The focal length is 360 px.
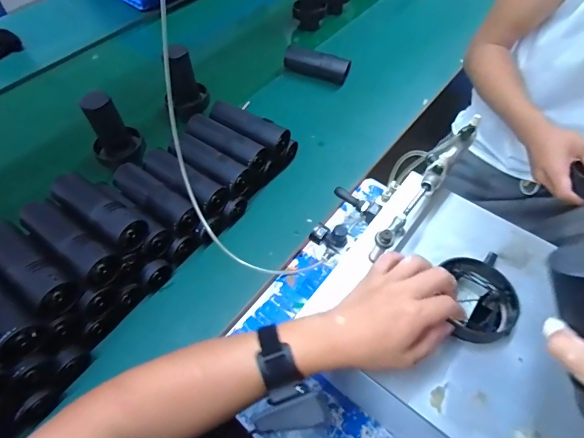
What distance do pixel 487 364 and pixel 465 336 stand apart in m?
0.035

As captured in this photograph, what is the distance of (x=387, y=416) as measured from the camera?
523 millimetres

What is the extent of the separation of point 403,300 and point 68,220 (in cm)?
46.1

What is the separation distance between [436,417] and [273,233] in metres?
0.386

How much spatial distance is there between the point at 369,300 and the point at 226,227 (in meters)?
0.359

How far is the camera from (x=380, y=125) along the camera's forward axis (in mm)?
858

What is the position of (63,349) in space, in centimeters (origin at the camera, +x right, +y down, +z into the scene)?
(-31.8, 18.2, 48.1)

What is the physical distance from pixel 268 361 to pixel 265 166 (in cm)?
42.1

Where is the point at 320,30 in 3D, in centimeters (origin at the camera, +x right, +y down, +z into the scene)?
(8.4, -56.8, 109.1)

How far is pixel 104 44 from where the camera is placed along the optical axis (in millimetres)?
998

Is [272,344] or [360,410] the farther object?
[360,410]

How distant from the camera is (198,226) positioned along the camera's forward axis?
609mm

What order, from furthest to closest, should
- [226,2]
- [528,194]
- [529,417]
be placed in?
[226,2] > [528,194] > [529,417]

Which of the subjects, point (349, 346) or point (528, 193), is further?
point (528, 193)

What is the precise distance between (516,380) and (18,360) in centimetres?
57.8

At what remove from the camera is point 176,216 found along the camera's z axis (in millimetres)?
586

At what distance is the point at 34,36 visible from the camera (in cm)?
101.4

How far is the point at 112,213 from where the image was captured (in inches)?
19.99

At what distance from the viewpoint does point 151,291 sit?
1.924ft

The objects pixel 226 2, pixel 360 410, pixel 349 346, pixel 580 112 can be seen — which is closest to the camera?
pixel 349 346

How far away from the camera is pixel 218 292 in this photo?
1.964ft

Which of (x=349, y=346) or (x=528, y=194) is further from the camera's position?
(x=528, y=194)

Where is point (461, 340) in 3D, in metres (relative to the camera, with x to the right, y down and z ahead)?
(0.195, 0.141, 0.432)
